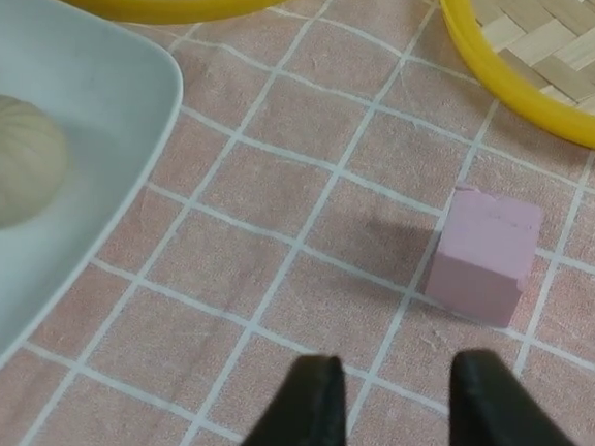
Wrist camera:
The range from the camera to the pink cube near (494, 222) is 34.5 centimetres.
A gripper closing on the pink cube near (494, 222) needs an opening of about 3.4 centimetres.
